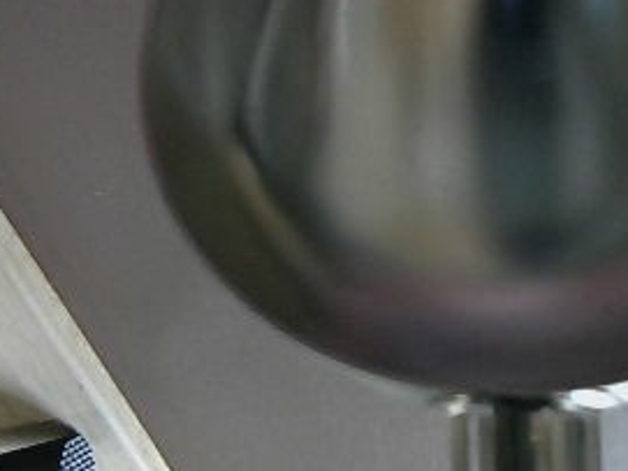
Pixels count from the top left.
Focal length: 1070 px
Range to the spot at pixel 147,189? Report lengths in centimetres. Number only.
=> 38.0
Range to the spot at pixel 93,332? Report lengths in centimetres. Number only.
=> 43.9
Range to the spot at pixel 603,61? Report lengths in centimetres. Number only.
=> 11.8
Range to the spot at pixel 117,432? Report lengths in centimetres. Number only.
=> 46.1
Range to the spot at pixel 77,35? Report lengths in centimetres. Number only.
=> 33.4
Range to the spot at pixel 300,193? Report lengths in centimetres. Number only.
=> 12.6
